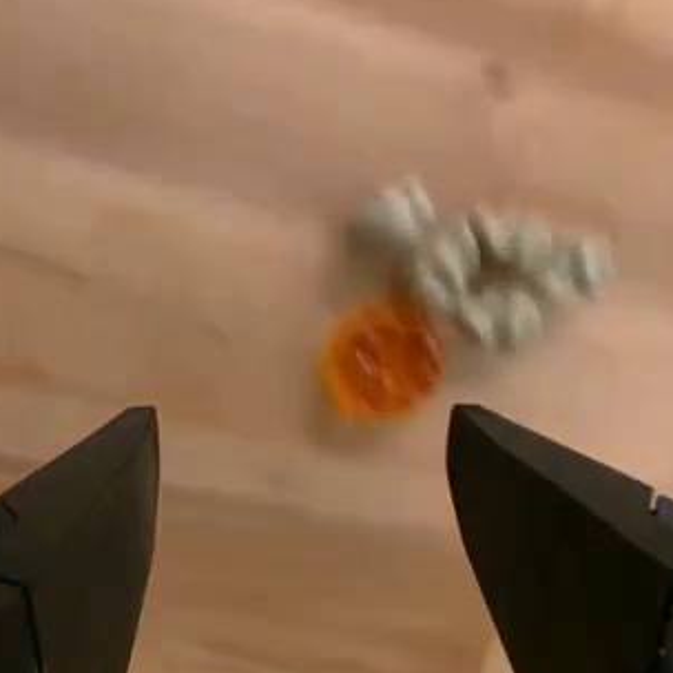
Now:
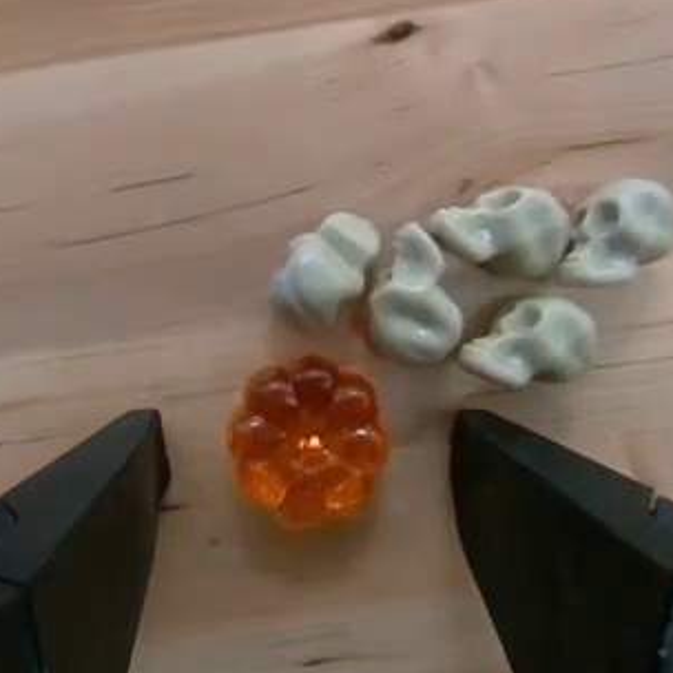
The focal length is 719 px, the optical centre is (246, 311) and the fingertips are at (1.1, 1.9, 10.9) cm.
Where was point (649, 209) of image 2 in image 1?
[596, 263]
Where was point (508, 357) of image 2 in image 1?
[484, 321]
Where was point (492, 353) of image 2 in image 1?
[480, 314]
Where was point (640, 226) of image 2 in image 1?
[590, 271]
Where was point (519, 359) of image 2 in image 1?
[490, 325]
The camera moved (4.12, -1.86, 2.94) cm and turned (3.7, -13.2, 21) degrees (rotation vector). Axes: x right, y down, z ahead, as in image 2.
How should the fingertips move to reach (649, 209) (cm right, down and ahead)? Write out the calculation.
In image 1: (596, 263)
Lens distortion: small
Corrected for the turn = (596, 263) rotated by (-3.7, 13.2, -21) degrees = (782, 132)
Disparity in x = 782 - 649 = 133 px
Pixels from centre = 782 - 246 = 536 px
Depth = (focal length * move right - pixels from centre * move ahead) / disparity = (719 * 4.12 - 536 * 2.94) / 133 = (2962.28 - 1575.84) / 133 = 1386.44 / 133 = 10.4 cm
Right of the camera = (x - centre x) * depth / focal length = (649 - 246) * 10.4 / 719 = 5.8 cm
Down from the camera = (y - centre y) * depth / focal length = (209 - 311) * 10.4 / 719 = -1.5 cm
Offset = (right, down, depth) - fingertips = (5.8, -1.5, 10.4) - (1.1, 1.9, 10.9) = (4.7, -3.4, -0.5) cm
Between the fingers? no
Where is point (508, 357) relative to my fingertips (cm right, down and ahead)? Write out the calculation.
In image 1: (484, 321)
Lens distortion: small
Corrected for the turn = (484, 321) rotated by (-3.7, 13.2, -21) degrees = (677, 242)
Disparity in x = 677 - 508 = 169 px
Pixels from centre = 677 - 246 = 431 px
Depth = (focal length * move right - pixels from centre * move ahead) / disparity = (719 * 4.12 - 431 * 2.94) / 169 = (2962.28 - 1267.14) / 169 = 1695.14 / 169 = 10.0 cm
Right of the camera = (x - centre x) * depth / focal length = (508 - 246) * 10.0 / 719 = 3.6 cm
Down from the camera = (y - centre y) * depth / focal length = (357 - 311) * 10.0 / 719 = 0.6 cm
Offset = (right, down, depth) - fingertips = (3.6, 0.6, 10.0) - (1.1, 1.9, 10.9) = (2.5, -1.3, -0.9) cm
Between the fingers? maybe
